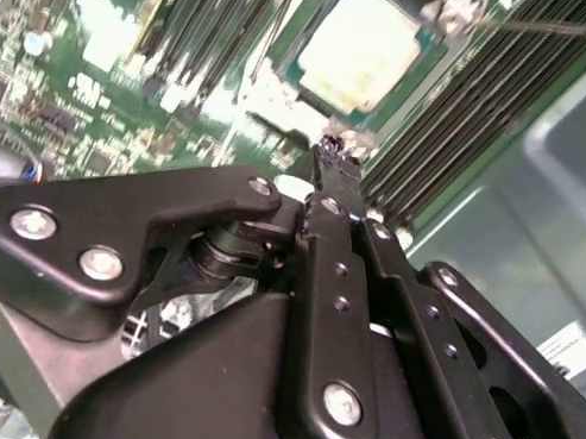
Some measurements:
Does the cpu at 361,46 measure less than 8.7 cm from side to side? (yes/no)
yes
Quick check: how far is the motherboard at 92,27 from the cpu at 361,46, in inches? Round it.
5
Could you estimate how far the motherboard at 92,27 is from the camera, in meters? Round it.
0.21
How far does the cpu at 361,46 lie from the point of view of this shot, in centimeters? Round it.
20
